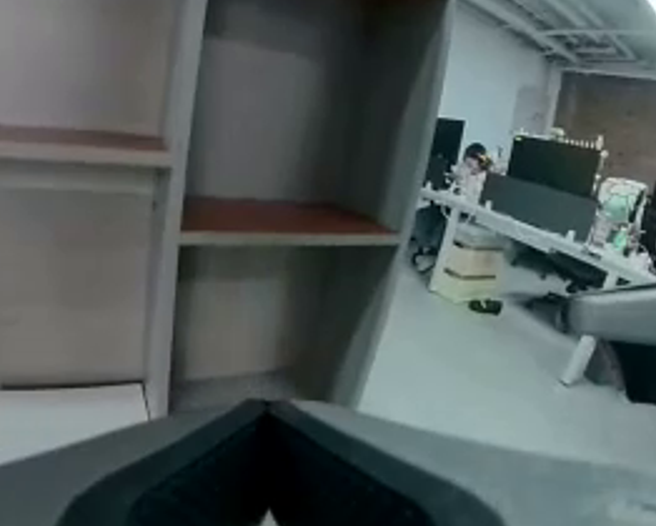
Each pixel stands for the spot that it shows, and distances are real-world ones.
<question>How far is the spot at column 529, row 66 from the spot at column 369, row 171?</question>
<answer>About 198.5 inches apart.</answer>
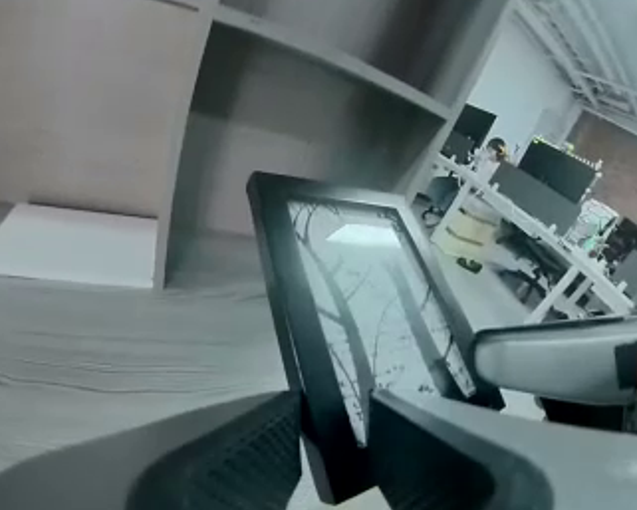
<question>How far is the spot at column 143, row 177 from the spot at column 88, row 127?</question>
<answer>About 3.6 inches apart.</answer>
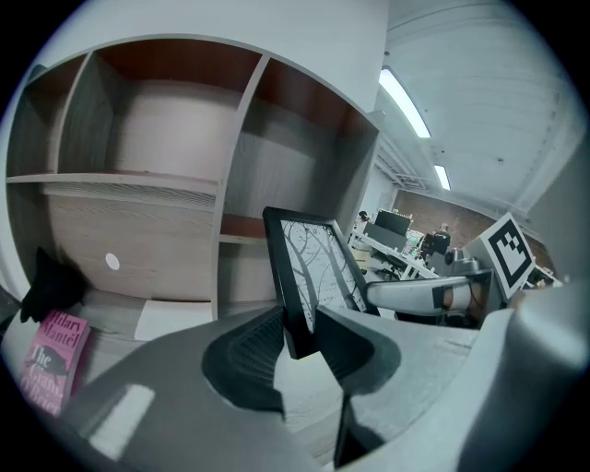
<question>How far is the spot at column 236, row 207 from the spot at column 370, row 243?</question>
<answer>About 94.9 inches apart.</answer>
